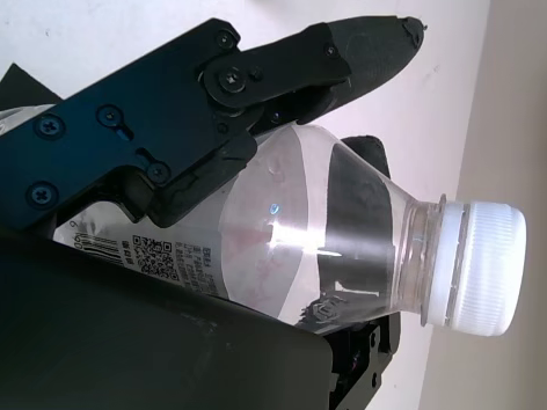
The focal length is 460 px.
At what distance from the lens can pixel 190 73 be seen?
8.1cm

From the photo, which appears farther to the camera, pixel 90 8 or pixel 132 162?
pixel 90 8

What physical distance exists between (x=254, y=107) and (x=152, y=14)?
0.617ft

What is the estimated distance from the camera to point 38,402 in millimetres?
52

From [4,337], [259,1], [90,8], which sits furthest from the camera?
[259,1]

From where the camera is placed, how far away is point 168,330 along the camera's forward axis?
0.06 meters

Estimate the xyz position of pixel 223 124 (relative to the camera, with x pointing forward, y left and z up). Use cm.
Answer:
(8.2, 0.9, 1.4)

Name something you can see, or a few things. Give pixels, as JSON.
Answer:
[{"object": "white ribbed screw cap", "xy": [480, 265]}]

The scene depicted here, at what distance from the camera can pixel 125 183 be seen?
0.258ft

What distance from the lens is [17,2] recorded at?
0.19 m

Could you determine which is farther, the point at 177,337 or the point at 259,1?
the point at 259,1

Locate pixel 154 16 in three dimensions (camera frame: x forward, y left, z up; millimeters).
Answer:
(247, 62, 99)

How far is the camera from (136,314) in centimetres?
6.1

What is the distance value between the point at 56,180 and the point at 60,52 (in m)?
0.16

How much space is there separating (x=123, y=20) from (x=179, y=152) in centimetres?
18.3

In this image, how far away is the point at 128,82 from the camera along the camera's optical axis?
7.6cm

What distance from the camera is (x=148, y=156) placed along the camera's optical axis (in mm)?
76

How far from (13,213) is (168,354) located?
29 millimetres
